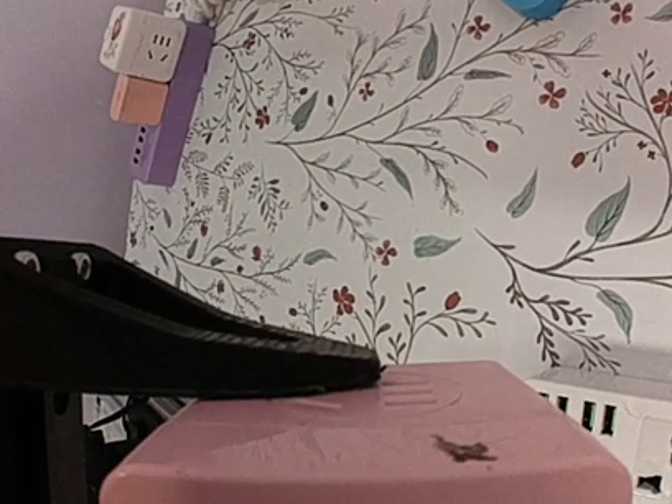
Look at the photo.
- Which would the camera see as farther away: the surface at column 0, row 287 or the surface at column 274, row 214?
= surface at column 274, row 214
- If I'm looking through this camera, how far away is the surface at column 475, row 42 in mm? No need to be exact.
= 289
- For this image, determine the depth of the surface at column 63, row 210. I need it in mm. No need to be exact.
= 602
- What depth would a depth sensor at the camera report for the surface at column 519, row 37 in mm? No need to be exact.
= 268
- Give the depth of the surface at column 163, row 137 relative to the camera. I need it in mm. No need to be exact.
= 499
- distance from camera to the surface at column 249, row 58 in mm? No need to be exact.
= 443
